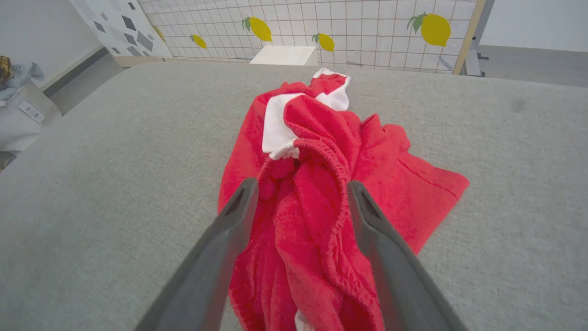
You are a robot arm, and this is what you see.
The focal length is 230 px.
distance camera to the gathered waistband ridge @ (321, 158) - 6.5in
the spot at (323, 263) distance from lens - 5.3in
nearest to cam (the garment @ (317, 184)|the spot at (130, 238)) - the garment @ (317, 184)
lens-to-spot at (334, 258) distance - 5.3in
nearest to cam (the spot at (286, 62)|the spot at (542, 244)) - the spot at (542, 244)
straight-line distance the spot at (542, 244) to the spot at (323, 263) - 6.1in
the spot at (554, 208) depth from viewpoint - 6.5in
